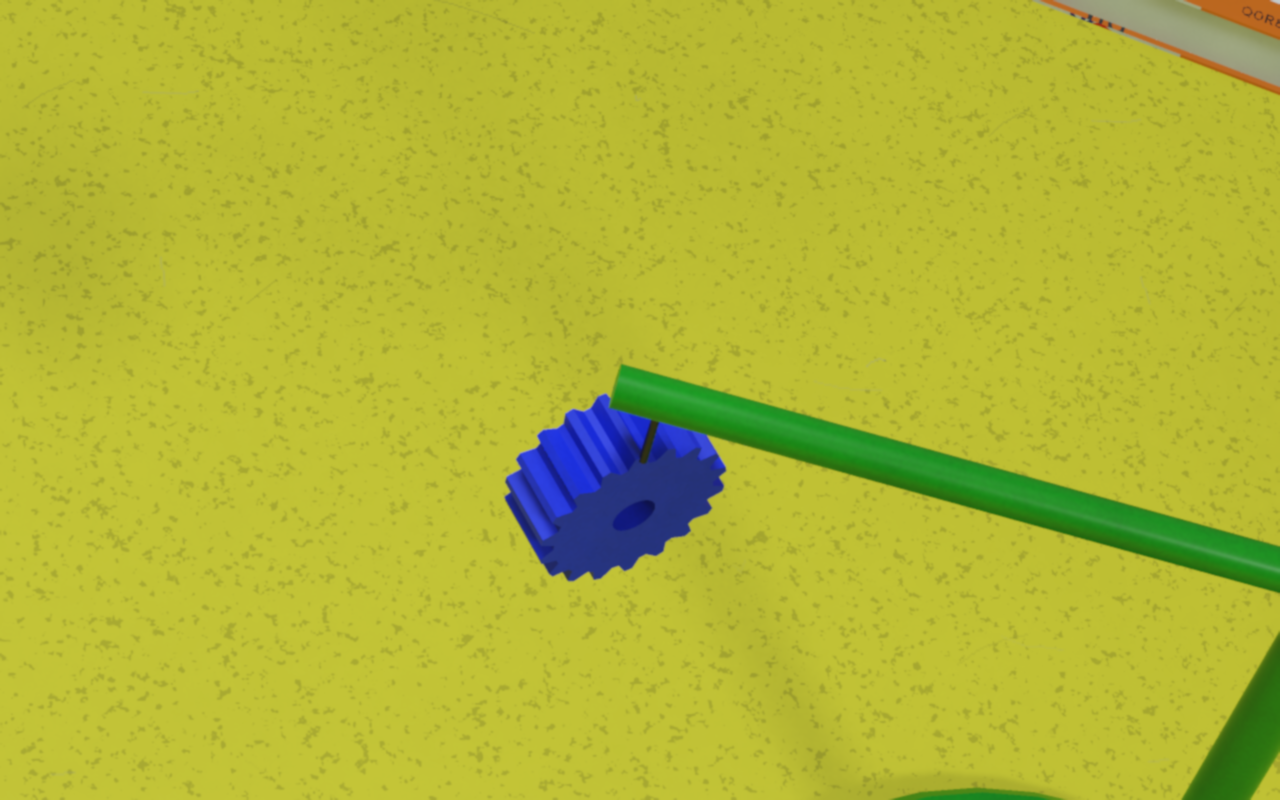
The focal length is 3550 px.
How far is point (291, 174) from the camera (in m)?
0.868
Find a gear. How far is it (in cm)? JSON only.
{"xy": [608, 490], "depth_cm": 59.9}
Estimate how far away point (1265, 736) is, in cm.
61.8
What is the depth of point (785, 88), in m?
0.917
